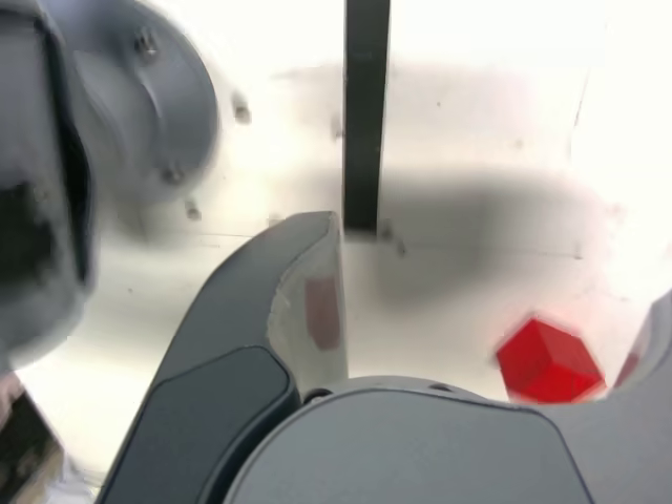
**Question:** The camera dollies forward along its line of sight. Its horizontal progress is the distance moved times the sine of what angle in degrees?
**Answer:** ~35 deg

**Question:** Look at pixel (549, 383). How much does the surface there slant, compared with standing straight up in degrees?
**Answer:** ~85 deg

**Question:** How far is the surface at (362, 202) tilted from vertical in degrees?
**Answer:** ~90 deg

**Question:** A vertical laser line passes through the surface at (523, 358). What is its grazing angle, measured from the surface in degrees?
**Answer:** ~1 deg

